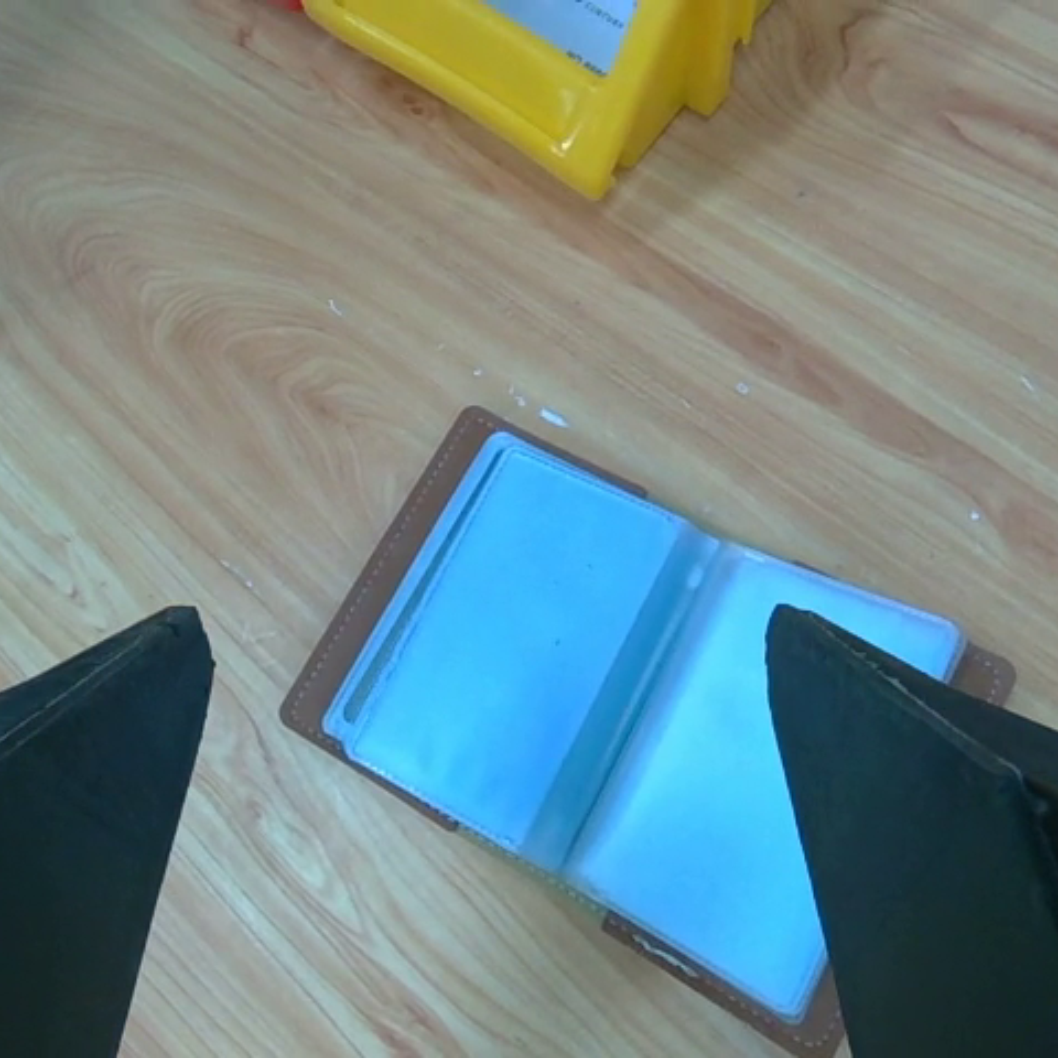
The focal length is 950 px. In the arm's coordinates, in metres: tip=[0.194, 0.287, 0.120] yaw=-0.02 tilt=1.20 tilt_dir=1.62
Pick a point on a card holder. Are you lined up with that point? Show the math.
Card holder: at (525, 770)
Going straight down, the gripper lands at: (530, 710)
Offset right in the picture ≈ -0.002 m
Offset up in the picture ≈ -0.014 m
Picture right, in the arm's axes = (cos(yaw), sin(yaw)) = (cos(-0.02), sin(-0.02)) = (1.000, -0.020)
Picture up, in the arm's axes = (-sin(yaw), cos(yaw)) = (0.020, 1.000)
Move = offset right · picture right + offset up · picture up = -0.002 · (1.000, -0.020) + (-0.014) · (0.020, 1.000) = (-0.002, -0.014) m
New position = tip + move = (0.194, 0.287) + (-0.002, -0.014) = (0.192, 0.273) m
Length of the move = √((-0.002)² + (-0.014)²) = 0.014 m
Lined up (within 0.02 m)? 0.014 < 0.02, so yes
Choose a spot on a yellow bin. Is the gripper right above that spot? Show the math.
Yellow bin: at (583, 111)
Going straight down, the gripper lands at: (530, 710)
Offset right in the picture ≈ 0.021 m
Offset up in the picture ≈ 0.153 m
Picture right, in the arm's axes = (cos(yaw), sin(yaw)) = (cos(-0.02), sin(-0.02)) = (1.000, -0.020)
Picture up, in the arm's axes = (-sin(yaw), cos(yaw)) = (0.020, 1.000)
Move = offset right · picture right + offset up · picture up = 0.021 · (1.000, -0.020) + 0.153 · (0.020, 1.000) = (0.024, 0.153) m
New position = tip + move = (0.194, 0.287) + (0.024, 0.153) = (0.218, 0.440) m
Length of the move = √(0.024² + 0.153²) = 0.155 m
Lined up (within 0.02 m)? 0.155 ≥ 0.02, so no
